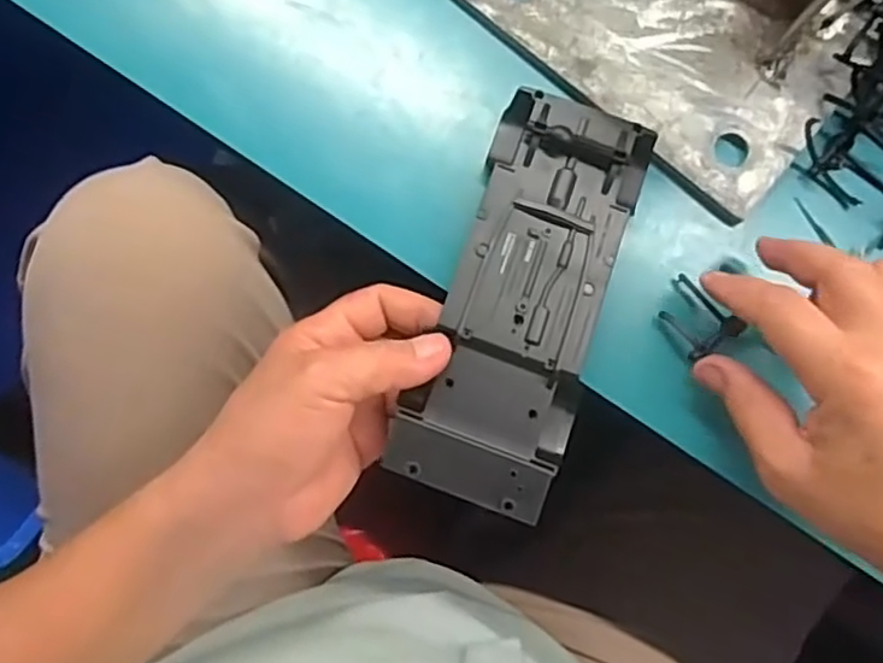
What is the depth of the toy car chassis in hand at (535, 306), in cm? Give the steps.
Endpoints: (595, 110), (456, 499)
Physical size ≈ 19.5 cm
Size in the image = √((595 − 456)² + (499 − 110)²) = 413 px
Focal length ≈ 750 px
Depth = focal length × physical size ÷ size in the image = 750 × 19.5 ÷ 413 = 35.4 cm
